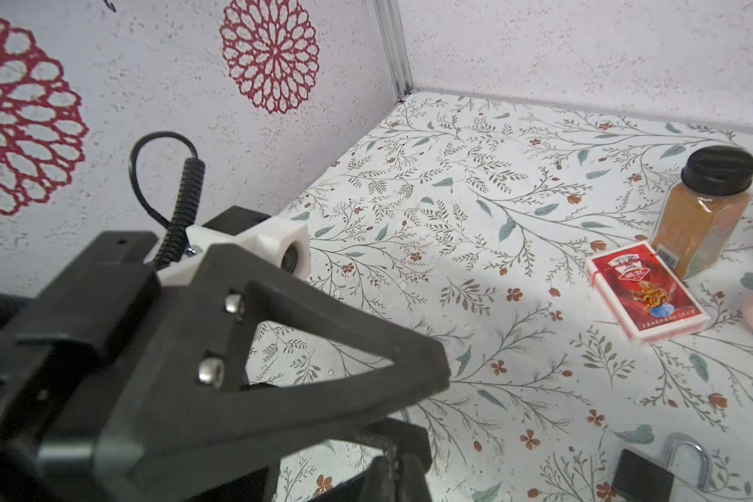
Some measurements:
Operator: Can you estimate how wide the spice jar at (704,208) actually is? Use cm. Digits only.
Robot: 5.8
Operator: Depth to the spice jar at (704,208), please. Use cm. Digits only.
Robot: 28.1
